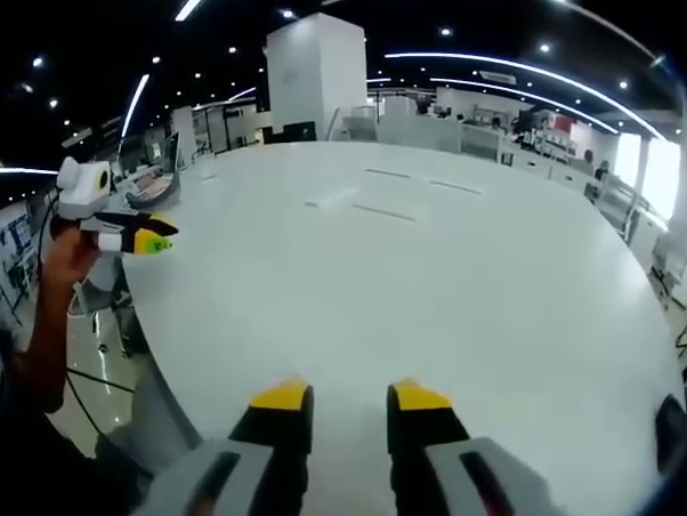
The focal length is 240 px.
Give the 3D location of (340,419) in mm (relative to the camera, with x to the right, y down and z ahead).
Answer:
(-2, 97, 122)

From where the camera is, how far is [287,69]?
87.02 inches

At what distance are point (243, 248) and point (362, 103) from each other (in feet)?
10.85

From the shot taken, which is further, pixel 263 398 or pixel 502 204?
pixel 502 204

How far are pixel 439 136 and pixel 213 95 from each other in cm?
617.8

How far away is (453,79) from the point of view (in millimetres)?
4358

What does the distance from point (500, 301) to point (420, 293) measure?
82 millimetres

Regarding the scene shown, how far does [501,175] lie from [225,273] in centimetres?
83.4

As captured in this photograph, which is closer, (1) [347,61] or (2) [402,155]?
(2) [402,155]

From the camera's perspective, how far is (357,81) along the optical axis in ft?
8.49

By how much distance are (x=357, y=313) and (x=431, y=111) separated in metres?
6.61

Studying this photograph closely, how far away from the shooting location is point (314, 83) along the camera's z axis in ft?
7.26

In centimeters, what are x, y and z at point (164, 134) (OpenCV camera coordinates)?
(-438.0, -310.5, 412.8)

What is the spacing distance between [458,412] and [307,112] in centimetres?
298.6

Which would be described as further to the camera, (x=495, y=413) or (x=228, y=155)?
(x=228, y=155)

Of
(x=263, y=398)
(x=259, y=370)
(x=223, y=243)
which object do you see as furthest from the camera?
(x=223, y=243)

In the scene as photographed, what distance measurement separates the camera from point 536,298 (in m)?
0.19

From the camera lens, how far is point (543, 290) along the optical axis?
0.20 metres

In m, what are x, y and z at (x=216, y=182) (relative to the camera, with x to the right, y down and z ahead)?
(-0.426, -0.258, 0.702)

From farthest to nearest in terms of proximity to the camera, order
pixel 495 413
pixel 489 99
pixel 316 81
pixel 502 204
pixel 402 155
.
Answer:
1. pixel 489 99
2. pixel 316 81
3. pixel 402 155
4. pixel 502 204
5. pixel 495 413

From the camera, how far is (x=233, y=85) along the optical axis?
443.4 cm

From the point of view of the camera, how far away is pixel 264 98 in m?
2.66

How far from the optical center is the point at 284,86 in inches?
92.55
